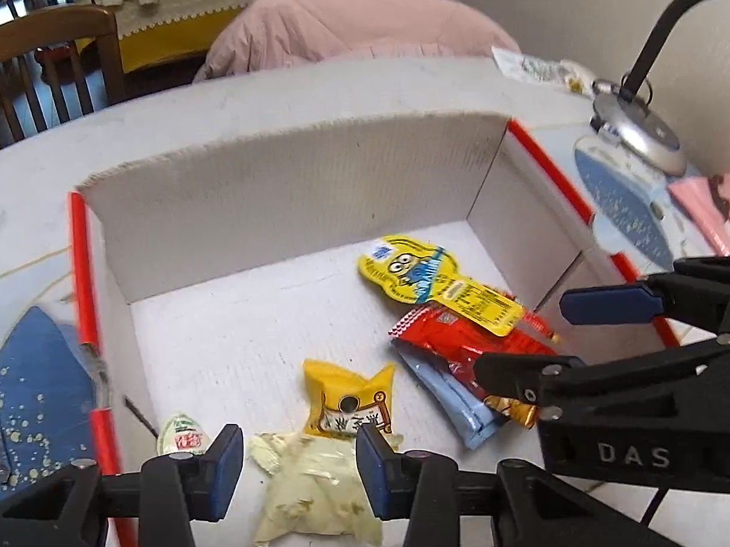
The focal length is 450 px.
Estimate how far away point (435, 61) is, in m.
0.498
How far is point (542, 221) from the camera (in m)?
0.256
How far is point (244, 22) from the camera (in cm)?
55.9
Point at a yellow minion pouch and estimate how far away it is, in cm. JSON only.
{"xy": [434, 284], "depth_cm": 26.9}
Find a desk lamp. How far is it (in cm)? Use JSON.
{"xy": [636, 124], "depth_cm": 44.4}
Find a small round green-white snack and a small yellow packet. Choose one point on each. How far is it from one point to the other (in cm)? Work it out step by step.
Small round green-white snack: at (184, 438), depth ~ 22.9 cm
Small yellow packet: at (346, 401), depth ~ 23.8 cm
Offset across the image ~ 9.0 cm
Depth offset = 23.8 - 22.9 = 0.9 cm
Distance = sqrt(offset across the image**2 + depth offset**2) = sqrt(9.0**2 + 0.9**2) = 9.0 cm
